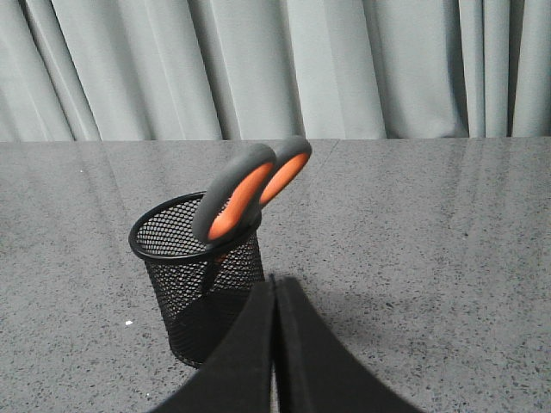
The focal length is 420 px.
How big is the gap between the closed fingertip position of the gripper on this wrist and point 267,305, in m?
0.02

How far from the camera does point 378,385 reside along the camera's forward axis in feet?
0.22

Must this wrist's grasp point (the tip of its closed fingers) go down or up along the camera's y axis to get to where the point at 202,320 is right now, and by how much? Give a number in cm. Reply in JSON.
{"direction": "down", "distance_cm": 5.0}

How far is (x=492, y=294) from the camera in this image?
32.0cm

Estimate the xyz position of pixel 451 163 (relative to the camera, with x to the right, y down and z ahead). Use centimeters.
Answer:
(21.6, -4.2, 52.9)

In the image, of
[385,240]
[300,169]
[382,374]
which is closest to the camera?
[300,169]

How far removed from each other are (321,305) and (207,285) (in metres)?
0.11

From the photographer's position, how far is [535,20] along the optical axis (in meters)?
0.53

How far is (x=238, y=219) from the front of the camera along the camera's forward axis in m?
0.24

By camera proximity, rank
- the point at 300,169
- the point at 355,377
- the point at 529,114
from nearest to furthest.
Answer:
1. the point at 355,377
2. the point at 300,169
3. the point at 529,114

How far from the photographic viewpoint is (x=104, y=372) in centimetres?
30.6

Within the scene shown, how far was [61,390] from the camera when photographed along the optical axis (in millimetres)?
297

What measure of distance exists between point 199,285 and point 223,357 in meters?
0.19

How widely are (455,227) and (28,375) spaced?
0.38m

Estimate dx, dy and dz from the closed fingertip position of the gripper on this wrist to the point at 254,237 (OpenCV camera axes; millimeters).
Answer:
(-17, -6, 161)

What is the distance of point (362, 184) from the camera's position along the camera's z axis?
517 millimetres

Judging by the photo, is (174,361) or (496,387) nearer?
(496,387)

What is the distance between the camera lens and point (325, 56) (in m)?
0.62

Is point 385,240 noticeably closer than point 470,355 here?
No

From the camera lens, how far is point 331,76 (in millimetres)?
627

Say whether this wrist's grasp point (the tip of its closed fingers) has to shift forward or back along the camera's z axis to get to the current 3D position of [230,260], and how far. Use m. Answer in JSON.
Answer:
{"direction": "forward", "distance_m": 0.146}

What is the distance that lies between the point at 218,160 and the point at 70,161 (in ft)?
0.97

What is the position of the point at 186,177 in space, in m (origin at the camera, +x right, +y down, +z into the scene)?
(-0.135, -0.029, 0.616)

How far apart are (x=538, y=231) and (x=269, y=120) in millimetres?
439

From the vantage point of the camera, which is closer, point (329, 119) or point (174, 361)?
point (174, 361)

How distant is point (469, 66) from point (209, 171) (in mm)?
393

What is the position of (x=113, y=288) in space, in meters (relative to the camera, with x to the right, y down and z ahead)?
(-0.154, 0.085, 0.396)
